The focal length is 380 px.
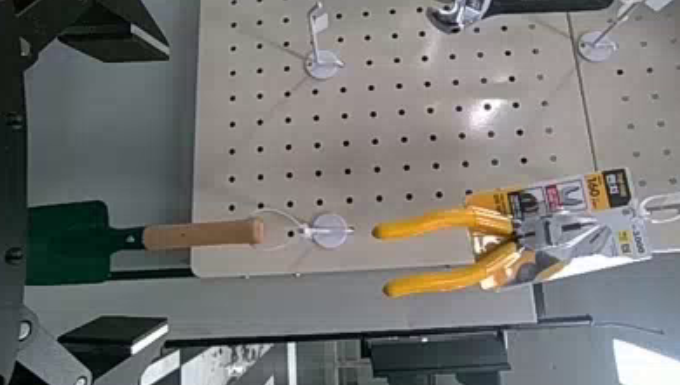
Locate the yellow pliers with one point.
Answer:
[482, 220]

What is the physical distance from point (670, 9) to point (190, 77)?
52.8 centimetres

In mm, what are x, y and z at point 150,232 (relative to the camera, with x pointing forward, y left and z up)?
(279, 139, -29)

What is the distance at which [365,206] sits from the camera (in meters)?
0.366

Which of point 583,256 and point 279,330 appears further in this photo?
point 279,330

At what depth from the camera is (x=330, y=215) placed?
0.364 m

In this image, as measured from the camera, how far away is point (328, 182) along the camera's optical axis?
1.224 ft

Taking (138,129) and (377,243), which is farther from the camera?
(138,129)

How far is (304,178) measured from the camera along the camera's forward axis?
375mm

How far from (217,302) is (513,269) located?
288mm

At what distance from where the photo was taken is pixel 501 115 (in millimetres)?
375

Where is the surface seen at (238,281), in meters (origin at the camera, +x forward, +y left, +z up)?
(0.394, 0.105, -0.092)

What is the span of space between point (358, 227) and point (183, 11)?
346mm

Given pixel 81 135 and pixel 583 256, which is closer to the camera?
pixel 583 256

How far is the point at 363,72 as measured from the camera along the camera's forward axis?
39.2cm

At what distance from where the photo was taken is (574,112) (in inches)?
14.62

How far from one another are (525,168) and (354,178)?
0.168 meters

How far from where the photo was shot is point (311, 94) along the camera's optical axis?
0.391 m
